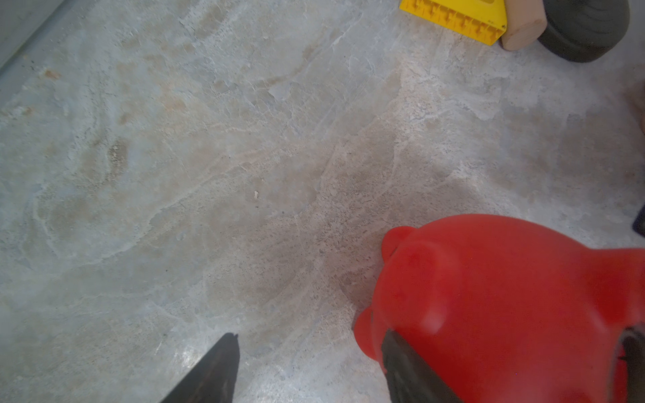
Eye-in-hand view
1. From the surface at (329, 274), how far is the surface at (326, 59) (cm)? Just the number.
15.8
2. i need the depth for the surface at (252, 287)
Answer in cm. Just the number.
14.8
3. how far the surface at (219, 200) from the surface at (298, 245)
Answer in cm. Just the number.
6.1
